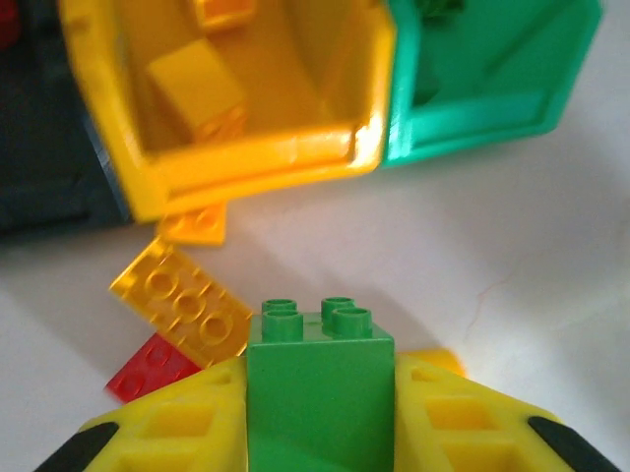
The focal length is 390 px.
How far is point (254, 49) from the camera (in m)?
0.229
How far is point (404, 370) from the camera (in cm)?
8.2
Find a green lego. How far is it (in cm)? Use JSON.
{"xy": [320, 380], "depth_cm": 7.7}
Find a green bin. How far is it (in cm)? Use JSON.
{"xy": [492, 108], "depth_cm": 20.9}
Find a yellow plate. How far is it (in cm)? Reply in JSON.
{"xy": [187, 305], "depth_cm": 17.5}
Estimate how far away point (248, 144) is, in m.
0.171
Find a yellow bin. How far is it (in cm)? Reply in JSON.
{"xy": [247, 172], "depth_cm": 17.8}
